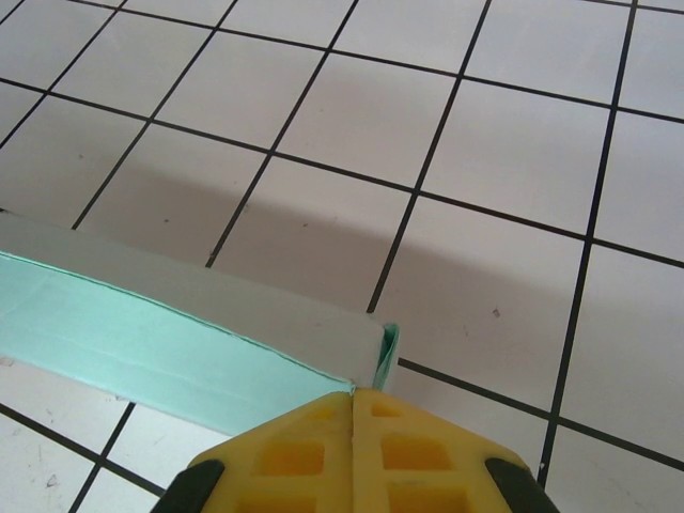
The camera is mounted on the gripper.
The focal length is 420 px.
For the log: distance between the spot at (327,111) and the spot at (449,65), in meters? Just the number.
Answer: 0.093
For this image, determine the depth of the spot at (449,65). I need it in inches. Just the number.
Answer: 11.7
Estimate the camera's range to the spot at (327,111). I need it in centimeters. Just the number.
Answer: 29.1
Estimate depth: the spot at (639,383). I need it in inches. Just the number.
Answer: 7.9
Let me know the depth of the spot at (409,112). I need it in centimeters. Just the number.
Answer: 28.3
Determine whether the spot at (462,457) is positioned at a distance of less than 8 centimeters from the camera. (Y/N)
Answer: Y.
